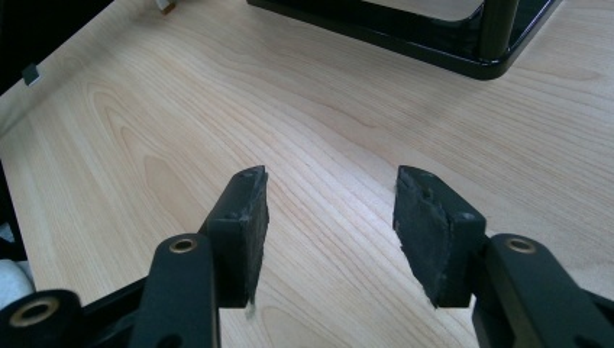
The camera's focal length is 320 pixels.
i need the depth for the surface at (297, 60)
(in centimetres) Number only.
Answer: 26.7
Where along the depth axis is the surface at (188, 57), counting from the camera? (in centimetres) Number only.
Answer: 32.3
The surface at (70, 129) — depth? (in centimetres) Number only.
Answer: 33.4
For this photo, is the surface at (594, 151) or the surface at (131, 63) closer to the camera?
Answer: surface at (594, 151)
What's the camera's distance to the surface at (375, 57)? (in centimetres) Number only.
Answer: 24.0
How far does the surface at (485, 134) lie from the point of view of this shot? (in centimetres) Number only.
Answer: 18.4
